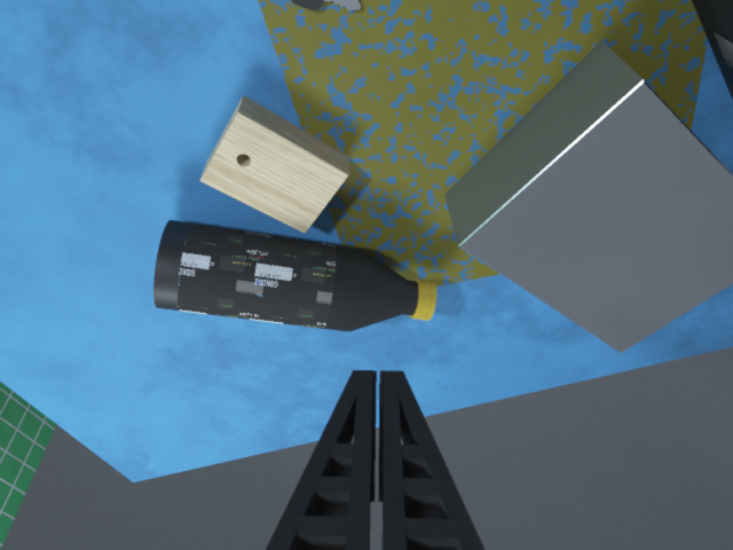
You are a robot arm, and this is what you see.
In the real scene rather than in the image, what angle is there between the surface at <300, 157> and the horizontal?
About 0 deg

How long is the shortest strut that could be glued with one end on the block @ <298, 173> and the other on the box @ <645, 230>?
About 7.3 centimetres

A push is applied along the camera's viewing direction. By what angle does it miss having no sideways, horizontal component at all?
About 42 deg

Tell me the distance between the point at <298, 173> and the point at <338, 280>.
About 7.5 centimetres

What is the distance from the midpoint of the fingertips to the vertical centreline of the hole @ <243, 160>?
About 9.5 centimetres

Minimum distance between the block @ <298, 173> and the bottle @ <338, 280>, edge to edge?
About 0.8 centimetres

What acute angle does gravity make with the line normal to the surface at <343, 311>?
About 12 deg

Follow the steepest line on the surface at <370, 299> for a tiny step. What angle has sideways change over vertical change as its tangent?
About 50 deg

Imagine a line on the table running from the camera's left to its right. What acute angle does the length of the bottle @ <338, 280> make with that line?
About 13 deg

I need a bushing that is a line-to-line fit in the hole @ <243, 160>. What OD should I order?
About 0.9 centimetres

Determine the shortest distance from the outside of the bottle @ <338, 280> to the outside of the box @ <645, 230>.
About 4.9 centimetres

